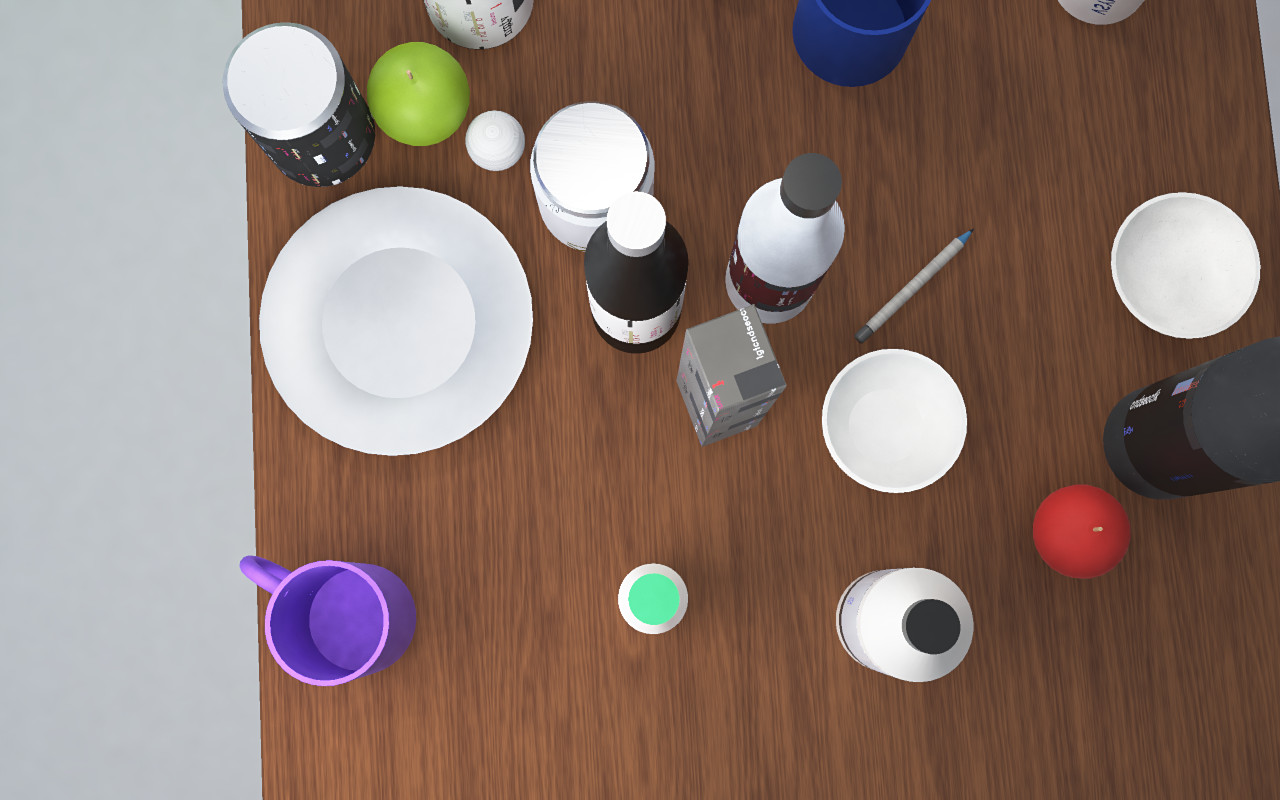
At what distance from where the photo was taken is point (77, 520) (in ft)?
5.967

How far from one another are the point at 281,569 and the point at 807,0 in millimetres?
492

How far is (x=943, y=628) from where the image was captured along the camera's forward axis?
77.0 centimetres

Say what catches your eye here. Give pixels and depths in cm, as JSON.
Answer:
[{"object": "mug", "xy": [334, 618], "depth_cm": 91.1}, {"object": "bottle", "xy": [905, 623], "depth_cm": 77.2}]

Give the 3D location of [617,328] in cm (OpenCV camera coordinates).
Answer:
(-1.4, -4.4, 86.0)

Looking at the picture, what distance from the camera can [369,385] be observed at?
93.2 centimetres

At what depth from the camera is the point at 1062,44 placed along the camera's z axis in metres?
0.968

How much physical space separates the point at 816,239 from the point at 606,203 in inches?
5.75

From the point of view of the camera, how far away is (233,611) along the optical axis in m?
1.804

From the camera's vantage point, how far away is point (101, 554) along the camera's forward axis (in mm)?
1813

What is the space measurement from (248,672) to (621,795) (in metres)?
1.022

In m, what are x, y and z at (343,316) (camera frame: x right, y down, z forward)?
(-0.198, -0.056, 0.938)

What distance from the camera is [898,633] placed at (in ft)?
2.590

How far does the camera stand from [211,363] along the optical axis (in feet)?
6.058

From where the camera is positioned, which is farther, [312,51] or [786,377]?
[786,377]

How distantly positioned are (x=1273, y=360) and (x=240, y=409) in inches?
55.11

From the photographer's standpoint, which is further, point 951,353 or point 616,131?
point 951,353
